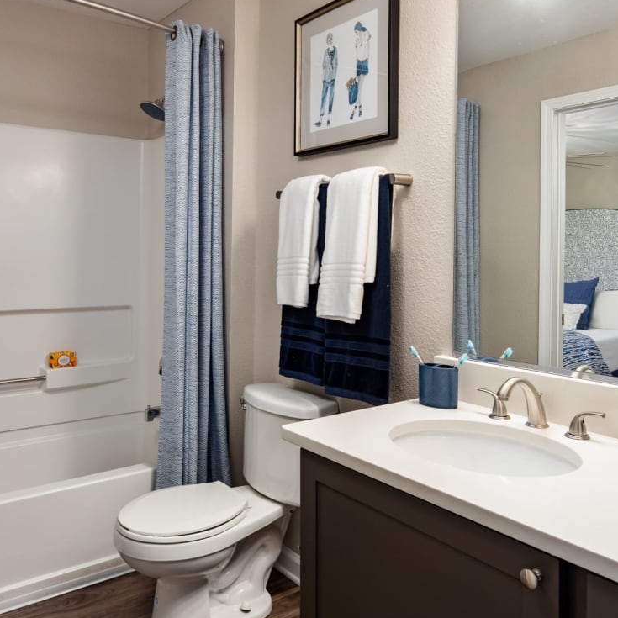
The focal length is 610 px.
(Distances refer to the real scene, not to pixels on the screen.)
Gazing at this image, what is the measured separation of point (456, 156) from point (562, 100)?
0.32 meters

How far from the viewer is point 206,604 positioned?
76.8 inches

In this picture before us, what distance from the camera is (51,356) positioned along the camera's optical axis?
283cm

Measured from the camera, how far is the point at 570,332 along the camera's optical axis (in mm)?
1457

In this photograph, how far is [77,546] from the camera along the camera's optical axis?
2.24 metres

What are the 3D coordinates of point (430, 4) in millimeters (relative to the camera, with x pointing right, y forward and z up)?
(357, 1770, 891)

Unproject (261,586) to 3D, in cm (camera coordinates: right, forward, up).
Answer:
(-17, 213, -98)

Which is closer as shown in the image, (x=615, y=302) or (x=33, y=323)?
(x=615, y=302)

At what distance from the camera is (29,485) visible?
2.74 metres

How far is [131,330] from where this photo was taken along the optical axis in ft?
10.1

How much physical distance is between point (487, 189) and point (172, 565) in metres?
1.40

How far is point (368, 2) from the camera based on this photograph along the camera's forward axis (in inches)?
76.6

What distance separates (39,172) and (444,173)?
1937 millimetres

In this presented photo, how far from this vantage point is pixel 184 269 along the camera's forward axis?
234 cm

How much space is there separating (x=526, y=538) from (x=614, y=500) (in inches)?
7.5

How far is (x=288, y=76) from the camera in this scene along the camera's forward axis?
2.33 meters

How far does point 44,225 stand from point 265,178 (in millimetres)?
1102

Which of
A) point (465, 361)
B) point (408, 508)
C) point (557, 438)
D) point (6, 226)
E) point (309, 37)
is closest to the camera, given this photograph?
point (408, 508)

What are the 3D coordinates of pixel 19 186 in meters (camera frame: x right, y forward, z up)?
(-1.30, 2.72, 0.55)

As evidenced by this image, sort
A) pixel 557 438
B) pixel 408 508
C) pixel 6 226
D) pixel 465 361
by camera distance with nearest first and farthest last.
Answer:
pixel 408 508 → pixel 557 438 → pixel 465 361 → pixel 6 226

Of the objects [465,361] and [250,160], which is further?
[250,160]

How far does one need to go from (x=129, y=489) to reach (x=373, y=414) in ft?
4.12

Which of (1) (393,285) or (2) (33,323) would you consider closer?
(1) (393,285)
